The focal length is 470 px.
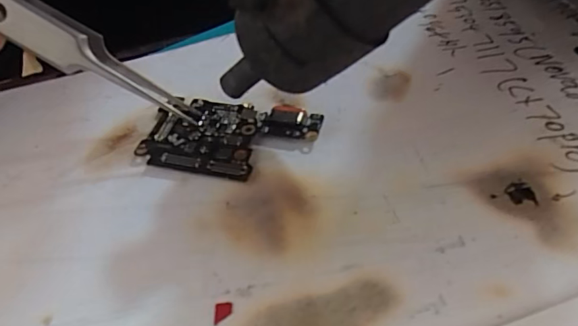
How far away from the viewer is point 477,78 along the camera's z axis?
120 mm

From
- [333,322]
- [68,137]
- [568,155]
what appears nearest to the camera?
[333,322]

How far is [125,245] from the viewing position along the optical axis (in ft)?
0.317

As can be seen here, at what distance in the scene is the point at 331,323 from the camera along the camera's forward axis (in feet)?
0.259

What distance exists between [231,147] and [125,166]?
0.026m

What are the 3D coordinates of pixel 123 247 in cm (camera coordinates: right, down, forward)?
(-3.4, 1.8, 9.6)

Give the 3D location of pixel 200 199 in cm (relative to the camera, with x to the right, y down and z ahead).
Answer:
(-1.9, 0.8, 10.2)

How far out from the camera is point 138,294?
0.088 m

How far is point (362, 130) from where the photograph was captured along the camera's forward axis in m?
0.112

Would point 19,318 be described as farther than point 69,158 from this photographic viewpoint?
No

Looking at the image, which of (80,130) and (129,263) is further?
(80,130)

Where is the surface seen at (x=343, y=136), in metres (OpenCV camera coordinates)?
(0.013, -0.006, 0.112)

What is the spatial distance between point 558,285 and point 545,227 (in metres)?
0.013

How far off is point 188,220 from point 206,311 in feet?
0.072

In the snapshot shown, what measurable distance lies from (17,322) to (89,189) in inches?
1.26

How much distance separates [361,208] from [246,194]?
0.025 m

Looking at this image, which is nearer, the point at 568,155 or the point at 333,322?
the point at 333,322

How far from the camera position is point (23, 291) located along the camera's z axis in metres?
0.092

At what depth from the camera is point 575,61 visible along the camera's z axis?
0.394 feet

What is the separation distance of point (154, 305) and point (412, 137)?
66 mm

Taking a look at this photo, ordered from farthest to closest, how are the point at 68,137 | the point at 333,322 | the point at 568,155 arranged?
the point at 68,137
the point at 568,155
the point at 333,322

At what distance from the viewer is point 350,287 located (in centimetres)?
8.4

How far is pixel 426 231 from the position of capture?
9.1cm
